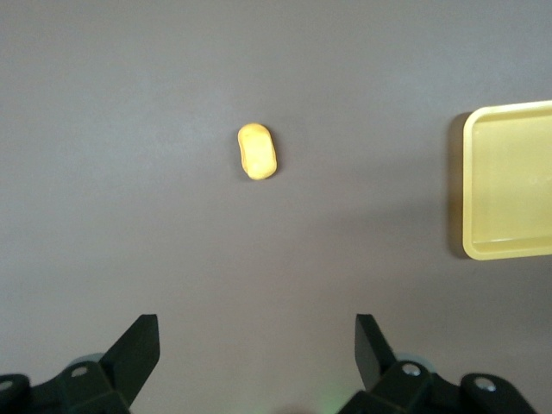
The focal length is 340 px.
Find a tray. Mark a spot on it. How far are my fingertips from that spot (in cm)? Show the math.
Where the fingertips would meet: pixel (257, 337), depth ≈ 16.4 cm
Tray: pixel (506, 137), depth ≈ 56.8 cm
Forward = object depth - fingertip depth = 56.8 - 16.4 = 40.4 cm
Right of the fingertips ≈ 40.1 cm
Down from the fingertips ≈ -18.8 cm
Total distance = √(forward² + right² + down²) = √(40.4² + 40.1² + (-18.8)²) = 59.9 cm
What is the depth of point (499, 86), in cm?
55.1
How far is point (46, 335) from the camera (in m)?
0.65
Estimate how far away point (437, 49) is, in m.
0.54
